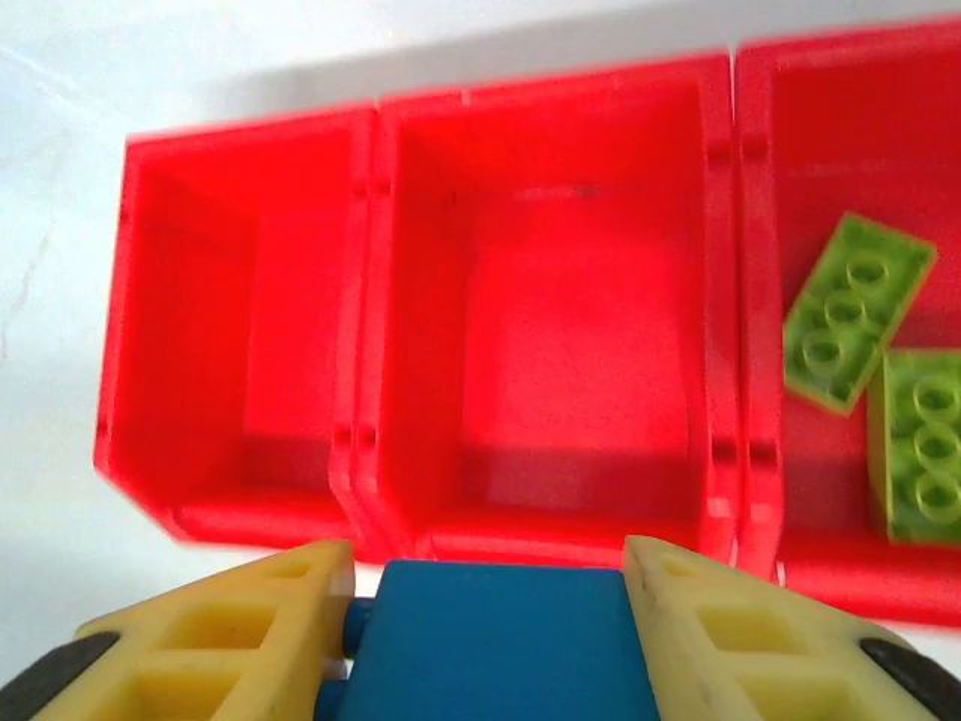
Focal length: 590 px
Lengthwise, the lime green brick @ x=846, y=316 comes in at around 65 millimeters.
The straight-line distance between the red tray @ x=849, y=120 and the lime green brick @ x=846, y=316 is 67 millimeters.
